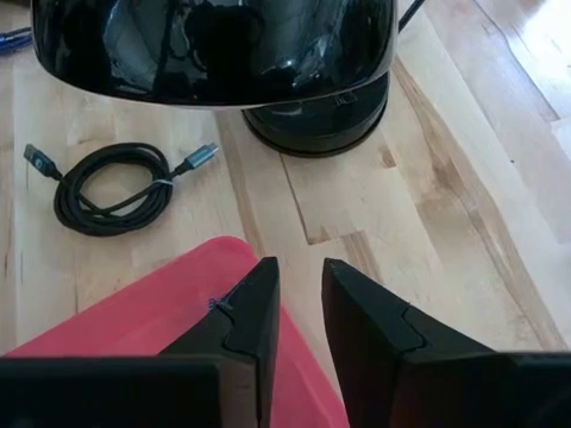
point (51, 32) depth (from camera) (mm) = 114
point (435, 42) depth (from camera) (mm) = 362
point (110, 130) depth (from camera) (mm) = 336
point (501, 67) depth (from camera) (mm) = 349
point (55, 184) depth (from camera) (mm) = 317
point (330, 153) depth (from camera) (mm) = 317
